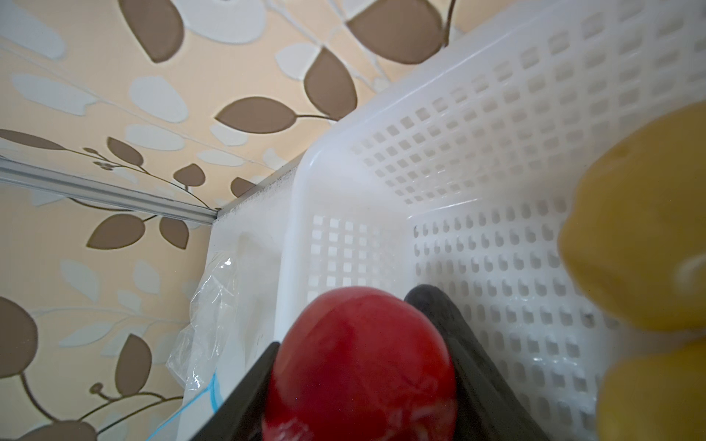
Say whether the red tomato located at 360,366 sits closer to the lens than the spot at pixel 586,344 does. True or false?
true
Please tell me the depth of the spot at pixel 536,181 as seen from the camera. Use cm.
16.8 cm
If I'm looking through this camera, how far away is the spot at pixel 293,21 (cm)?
24.7 cm
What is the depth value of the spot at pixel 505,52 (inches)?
4.3 in
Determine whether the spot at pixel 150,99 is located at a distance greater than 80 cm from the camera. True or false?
false
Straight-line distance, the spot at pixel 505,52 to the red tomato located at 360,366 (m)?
0.131 m
